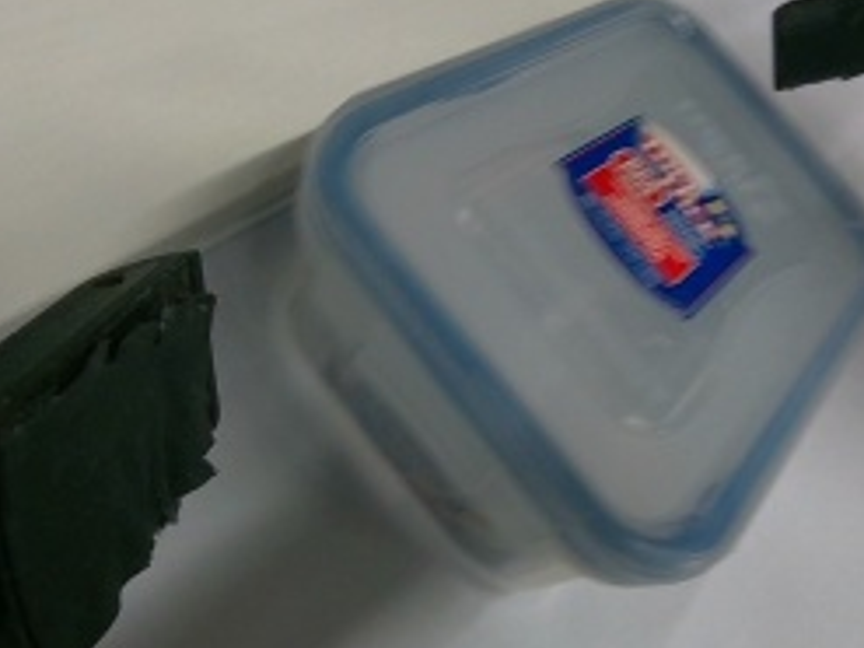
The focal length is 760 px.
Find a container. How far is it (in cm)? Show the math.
Pixel: (592, 267)
Opposite edges: (400, 85), (758, 492)
Size in pixels = √((758 − 400)² + (492 − 85)²) = 542 px
Real size ≈ 9.1 cm
Depth = focal length × real size / size in pixels = 760 × 9.1 / 542 = 12.8 cm
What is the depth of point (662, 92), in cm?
16.7
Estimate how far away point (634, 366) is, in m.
0.125
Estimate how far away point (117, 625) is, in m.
0.117
